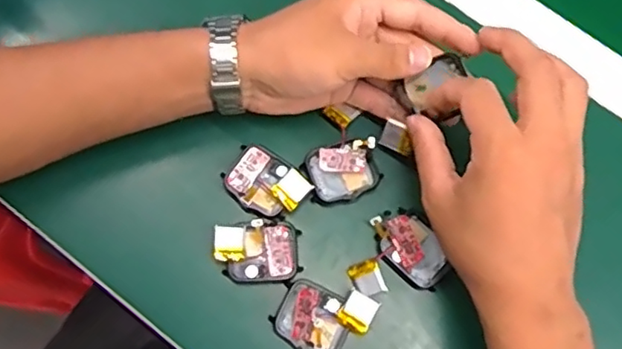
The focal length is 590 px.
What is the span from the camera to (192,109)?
1.147 feet

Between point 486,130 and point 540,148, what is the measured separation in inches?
1.08

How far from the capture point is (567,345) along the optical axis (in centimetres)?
29.6

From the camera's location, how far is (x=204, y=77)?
1.102 feet

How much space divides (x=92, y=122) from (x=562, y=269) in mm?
269

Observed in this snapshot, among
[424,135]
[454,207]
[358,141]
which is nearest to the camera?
[454,207]

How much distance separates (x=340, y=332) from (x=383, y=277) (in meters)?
0.043

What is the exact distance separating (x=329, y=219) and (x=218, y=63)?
12.3 cm

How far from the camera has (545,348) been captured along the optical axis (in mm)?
293

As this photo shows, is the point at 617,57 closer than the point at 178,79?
No

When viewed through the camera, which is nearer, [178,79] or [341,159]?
[178,79]

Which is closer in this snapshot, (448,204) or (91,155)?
(448,204)

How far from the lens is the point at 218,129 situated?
1.253 ft

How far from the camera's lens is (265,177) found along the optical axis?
1.240 ft

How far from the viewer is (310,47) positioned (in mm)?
319

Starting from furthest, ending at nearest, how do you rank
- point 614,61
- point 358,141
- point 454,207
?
1. point 614,61
2. point 358,141
3. point 454,207

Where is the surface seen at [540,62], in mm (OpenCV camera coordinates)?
(119, -58, 305)

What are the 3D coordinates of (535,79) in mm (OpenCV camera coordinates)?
(116, -49, 303)

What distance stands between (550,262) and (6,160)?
0.305 m

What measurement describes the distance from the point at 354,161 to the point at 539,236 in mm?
127

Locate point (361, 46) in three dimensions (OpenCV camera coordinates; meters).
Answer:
(0.028, -0.071, 0.325)

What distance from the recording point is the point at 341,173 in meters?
0.383

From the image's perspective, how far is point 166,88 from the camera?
0.335 meters
